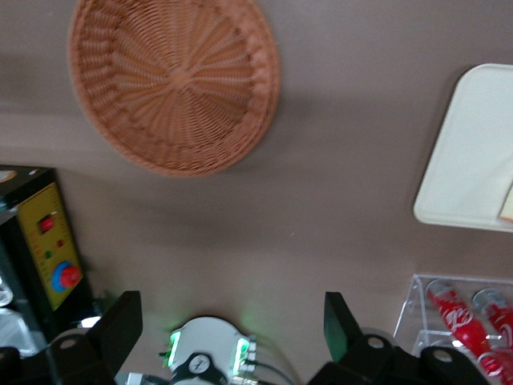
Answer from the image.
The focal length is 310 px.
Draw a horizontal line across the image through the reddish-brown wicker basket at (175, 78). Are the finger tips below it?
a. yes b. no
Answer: a.
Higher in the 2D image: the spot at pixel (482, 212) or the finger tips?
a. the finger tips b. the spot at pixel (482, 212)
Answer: b.
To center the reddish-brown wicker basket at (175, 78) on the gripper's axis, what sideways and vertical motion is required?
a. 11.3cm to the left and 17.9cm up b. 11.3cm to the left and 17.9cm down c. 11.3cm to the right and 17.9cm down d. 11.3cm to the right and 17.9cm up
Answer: a.
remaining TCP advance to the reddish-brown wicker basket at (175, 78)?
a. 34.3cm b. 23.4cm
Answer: a.
